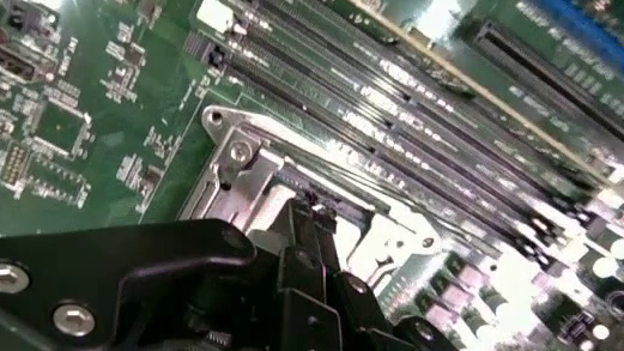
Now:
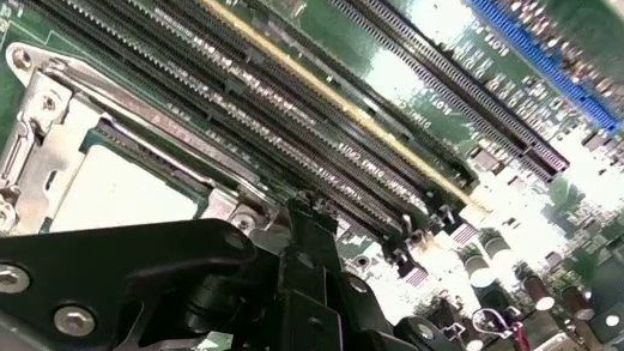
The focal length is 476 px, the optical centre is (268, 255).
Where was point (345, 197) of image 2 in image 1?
[483, 209]
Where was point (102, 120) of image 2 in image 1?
[284, 163]
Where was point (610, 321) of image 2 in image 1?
out of view
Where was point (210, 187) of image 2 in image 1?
[371, 213]
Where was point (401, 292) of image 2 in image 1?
[526, 292]
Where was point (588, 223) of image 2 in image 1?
out of view
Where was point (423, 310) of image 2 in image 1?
[545, 306]
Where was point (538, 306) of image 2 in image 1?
out of view
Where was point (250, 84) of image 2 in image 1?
[409, 121]
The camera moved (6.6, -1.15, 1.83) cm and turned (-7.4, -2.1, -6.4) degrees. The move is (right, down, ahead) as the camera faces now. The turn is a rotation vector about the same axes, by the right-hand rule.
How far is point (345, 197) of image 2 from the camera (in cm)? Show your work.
Same point in image 1: (483, 209)
Lens distortion: small
With the camera's turn undone = (483, 209) rotated by (7.4, 2.1, 6.4) degrees = (516, 171)
Disparity in x = 516 - 345 = 171 px
Pixels from centre = 516 - 268 = 248 px
Depth = (focal length * move right - pixels from centre * move ahead) / disparity = (476 * 6.6 - 248 * 1.83) / 171 = (3141.6 - 453.84) / 171 = 2687.76 / 171 = 15.7 cm
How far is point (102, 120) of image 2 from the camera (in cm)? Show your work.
Same point in image 1: (284, 163)
Lens distortion: small
With the camera's turn undone = (284, 163) rotated by (7.4, 2.1, 6.4) degrees = (316, 101)
Disparity in x = 316 - 102 = 214 px
Pixels from centre = 316 - 268 = 48 px
Depth = (focal length * move right - pixels from centre * move ahead) / disparity = (476 * 6.6 - 48 * 1.83) / 214 = (3141.6 - 87.84) / 214 = 3053.76 / 214 = 14.3 cm
